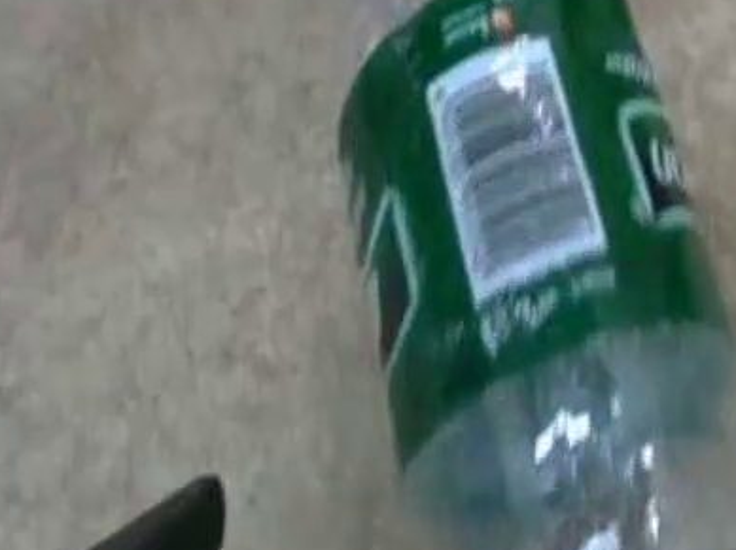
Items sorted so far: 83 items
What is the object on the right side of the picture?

Bottle

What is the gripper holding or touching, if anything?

Nothing that can be seen

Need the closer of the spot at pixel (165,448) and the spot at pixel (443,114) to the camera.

It looks like the spot at pixel (443,114) is nearer.

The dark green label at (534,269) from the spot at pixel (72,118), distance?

Roughly 14.7 centimetres in a straight line.

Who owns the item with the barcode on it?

Can't tell from the photo

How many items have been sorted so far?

So far, 83 items have been sorted.

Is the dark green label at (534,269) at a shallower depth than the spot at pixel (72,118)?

Yes

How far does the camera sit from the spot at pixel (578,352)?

Looks like 13.1 centimetres.

